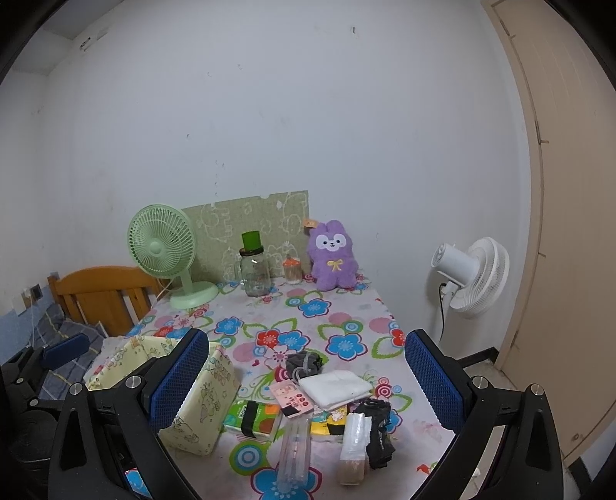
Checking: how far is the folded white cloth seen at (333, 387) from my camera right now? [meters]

That's 0.295 meters.

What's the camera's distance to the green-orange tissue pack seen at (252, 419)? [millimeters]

About 270 millimeters from the camera.

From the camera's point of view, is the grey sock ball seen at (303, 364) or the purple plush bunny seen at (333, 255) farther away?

The purple plush bunny is further.

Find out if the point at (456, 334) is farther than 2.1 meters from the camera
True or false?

False

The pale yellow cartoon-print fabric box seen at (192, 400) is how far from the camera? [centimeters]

The camera is 22.4 centimeters from the pale yellow cartoon-print fabric box seen at (192, 400).

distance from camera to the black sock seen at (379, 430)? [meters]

About 0.225 meters from the camera.

